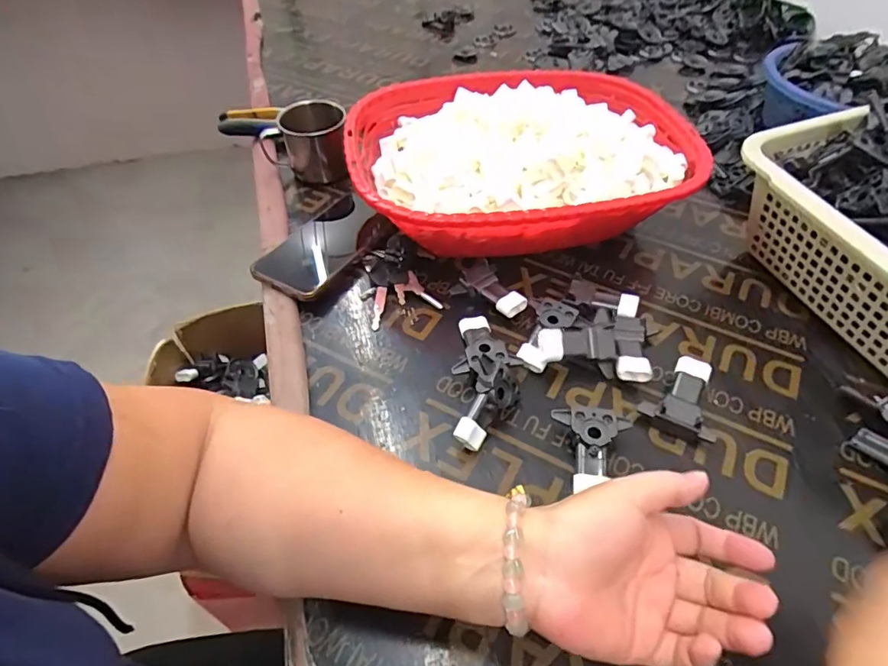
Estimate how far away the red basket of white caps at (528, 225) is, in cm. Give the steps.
Endpoints: (349, 179), (711, 153)
Real size ≈ 39.1 cm
Size in the image = √((711 - 349)² + (179 - 153)²) = 363 px
Focal length ≈ 520 px
Distance = focal length · real size / size in the image = 520 · 39.1 / 363 = 56.0 cm
